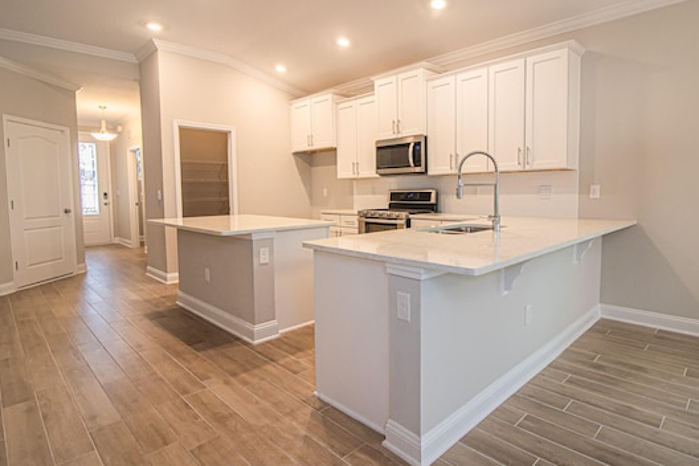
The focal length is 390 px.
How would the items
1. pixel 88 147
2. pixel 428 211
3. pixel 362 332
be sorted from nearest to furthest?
pixel 362 332
pixel 428 211
pixel 88 147

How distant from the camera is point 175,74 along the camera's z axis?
16.2ft

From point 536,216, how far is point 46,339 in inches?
174

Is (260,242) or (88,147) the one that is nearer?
(260,242)

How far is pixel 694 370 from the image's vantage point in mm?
2411

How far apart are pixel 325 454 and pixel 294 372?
857 millimetres

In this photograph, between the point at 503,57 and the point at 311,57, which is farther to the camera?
the point at 311,57

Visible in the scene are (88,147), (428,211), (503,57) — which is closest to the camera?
(503,57)

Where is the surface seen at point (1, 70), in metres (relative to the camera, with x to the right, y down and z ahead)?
(-3.97, -1.87, 4.65)

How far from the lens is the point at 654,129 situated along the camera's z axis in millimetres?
2999

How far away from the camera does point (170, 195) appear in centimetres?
510

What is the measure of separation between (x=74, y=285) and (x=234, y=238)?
326 cm

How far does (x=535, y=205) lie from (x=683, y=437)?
2.32m

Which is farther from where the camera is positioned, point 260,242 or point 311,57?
point 311,57

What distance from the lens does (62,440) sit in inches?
77.8

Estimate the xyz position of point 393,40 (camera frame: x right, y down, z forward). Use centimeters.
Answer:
(50, -213, 418)

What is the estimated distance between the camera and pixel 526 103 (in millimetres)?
3377

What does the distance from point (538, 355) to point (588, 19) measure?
9.62ft

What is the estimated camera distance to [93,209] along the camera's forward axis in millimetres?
8988

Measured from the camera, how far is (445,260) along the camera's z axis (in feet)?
5.03

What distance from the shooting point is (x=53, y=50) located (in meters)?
4.75

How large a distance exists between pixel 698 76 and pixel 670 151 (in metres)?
0.58

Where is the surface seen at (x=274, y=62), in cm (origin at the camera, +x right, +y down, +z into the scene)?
(-100, -232, 527)
